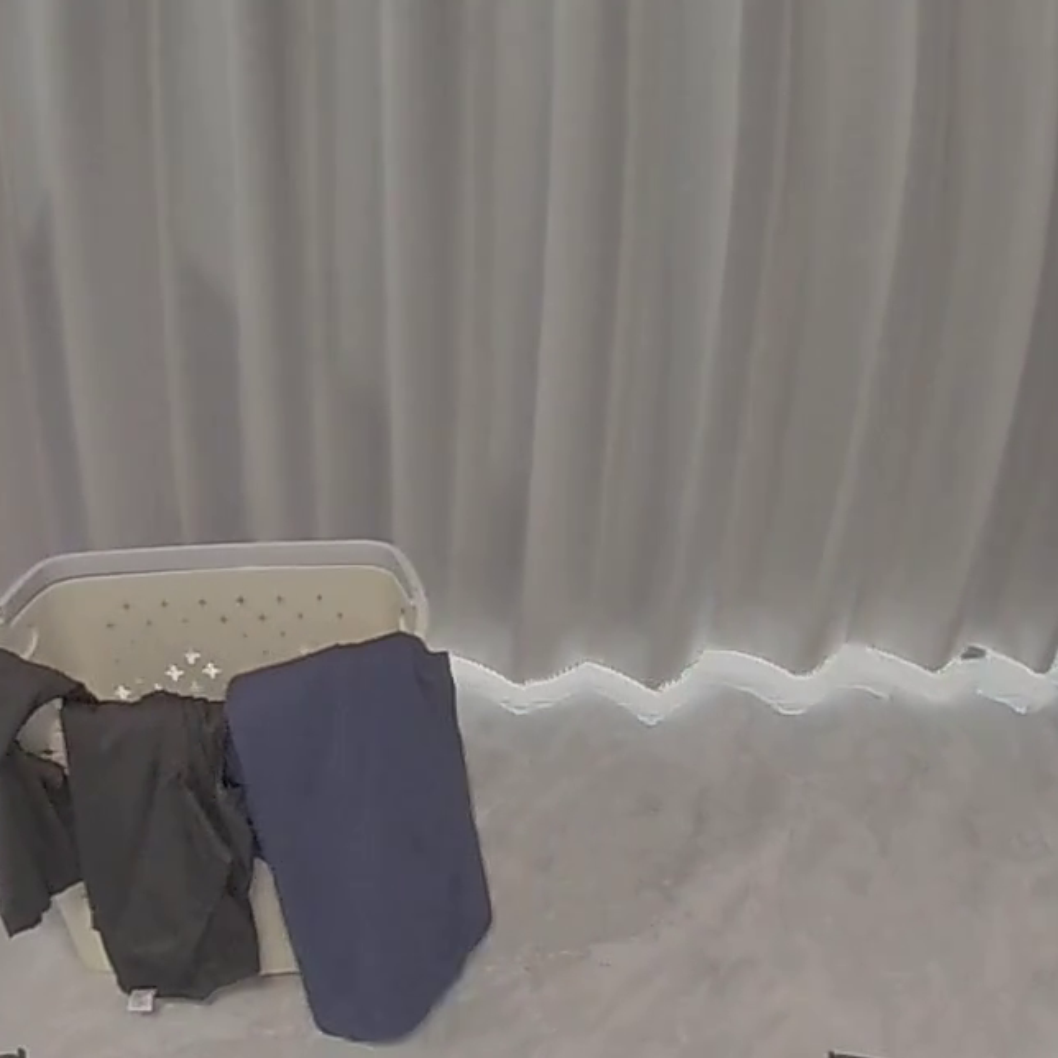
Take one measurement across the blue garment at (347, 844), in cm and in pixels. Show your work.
Physical size ≈ 16.5 cm
Opposite edges: (264, 859), (474, 823)
Size in pixels = sqrt((474 - 264)^2 + (859 - 823)^2) = 213 px
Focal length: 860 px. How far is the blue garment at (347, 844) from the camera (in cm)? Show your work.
Distance = focal length * physical size / size in pixels = 860 * 16.5 / 213 = 66.6 cm
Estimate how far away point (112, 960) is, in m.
0.71
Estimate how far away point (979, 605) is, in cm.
122.0
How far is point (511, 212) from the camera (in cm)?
98.6
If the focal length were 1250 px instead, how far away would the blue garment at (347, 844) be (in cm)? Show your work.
Distance = focal length * physical size / size in pixels = 1250 * 16.5 / 213 = 96.8 cm
